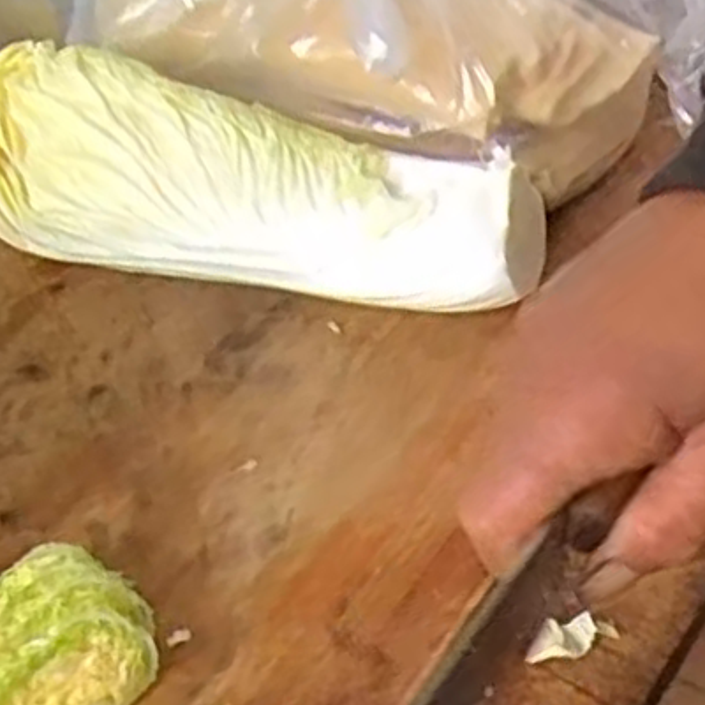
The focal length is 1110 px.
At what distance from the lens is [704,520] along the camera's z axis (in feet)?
0.916

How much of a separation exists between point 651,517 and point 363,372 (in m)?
0.244

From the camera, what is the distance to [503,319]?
51.3cm

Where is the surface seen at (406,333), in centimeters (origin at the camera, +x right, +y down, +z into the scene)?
(2.6, -0.8, 52.4)

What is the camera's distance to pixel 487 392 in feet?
1.601

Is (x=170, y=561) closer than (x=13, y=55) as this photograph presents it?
Yes

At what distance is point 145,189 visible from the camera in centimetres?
52.9

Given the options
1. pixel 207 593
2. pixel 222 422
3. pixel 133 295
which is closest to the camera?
pixel 207 593

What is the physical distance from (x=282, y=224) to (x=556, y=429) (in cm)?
27.2

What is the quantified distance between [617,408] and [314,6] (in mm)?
352

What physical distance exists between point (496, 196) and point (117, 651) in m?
0.254

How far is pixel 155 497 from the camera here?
471 mm

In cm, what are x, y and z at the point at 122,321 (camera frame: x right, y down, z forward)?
(-11.5, -1.5, 56.0)

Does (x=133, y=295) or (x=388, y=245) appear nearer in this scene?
(x=388, y=245)

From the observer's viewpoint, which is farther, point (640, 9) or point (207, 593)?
point (640, 9)

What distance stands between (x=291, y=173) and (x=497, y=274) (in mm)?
109

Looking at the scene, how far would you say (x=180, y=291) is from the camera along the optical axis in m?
0.568

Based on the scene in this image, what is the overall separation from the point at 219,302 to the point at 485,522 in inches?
11.88

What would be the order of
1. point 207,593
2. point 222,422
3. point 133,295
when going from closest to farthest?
point 207,593, point 222,422, point 133,295

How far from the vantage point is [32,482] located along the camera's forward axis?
486mm

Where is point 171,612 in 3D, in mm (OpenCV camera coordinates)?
(-69, 100, 421)

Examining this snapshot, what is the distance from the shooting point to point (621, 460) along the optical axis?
0.270 m

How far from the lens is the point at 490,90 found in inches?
20.74
